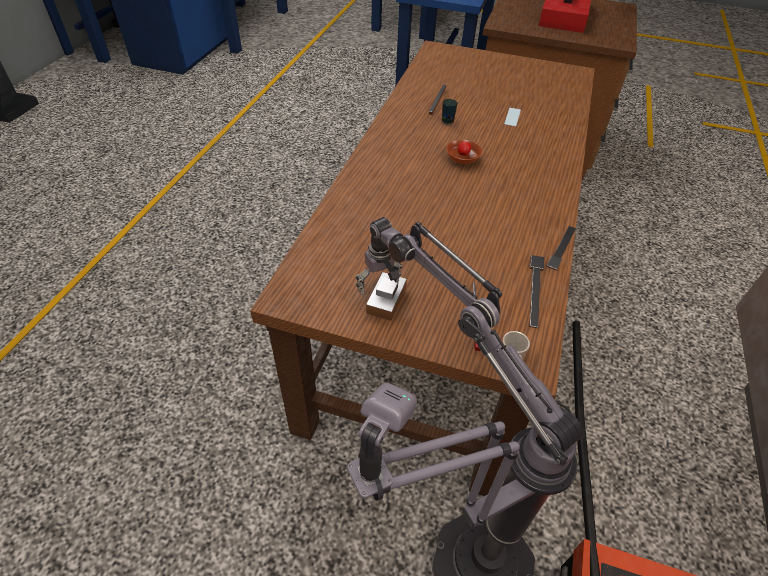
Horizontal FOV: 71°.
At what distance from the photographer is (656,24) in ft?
18.136

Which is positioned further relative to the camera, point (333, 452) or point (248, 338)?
point (248, 338)

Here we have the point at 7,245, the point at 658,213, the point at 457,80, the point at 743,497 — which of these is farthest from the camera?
the point at 658,213

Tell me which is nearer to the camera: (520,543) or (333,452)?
(520,543)

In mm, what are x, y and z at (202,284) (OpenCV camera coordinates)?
(-981, -19, 2890)

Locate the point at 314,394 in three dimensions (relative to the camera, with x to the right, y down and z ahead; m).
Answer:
(-0.281, 0.431, 2.165)

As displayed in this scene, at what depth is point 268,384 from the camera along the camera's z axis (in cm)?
248.1

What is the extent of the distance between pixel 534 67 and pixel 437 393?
1.815 m

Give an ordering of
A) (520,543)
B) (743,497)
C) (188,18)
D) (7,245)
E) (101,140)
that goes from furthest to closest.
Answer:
(188,18), (101,140), (7,245), (743,497), (520,543)

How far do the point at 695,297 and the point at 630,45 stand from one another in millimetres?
1458

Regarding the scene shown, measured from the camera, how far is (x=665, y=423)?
240.7 cm

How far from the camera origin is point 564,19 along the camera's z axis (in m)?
3.095

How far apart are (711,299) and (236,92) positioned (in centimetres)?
367.0

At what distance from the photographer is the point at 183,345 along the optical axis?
8.579 ft

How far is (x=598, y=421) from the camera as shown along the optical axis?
2403 mm

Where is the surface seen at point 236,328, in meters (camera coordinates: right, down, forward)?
(-0.743, 0.204, 2.695)

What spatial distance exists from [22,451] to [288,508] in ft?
3.777

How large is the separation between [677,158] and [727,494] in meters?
2.538

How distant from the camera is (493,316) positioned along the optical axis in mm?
1245

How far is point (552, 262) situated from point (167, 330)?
74.06 inches

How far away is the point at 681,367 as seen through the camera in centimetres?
261.7

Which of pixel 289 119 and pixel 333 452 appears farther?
pixel 289 119

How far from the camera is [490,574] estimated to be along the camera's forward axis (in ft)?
6.115
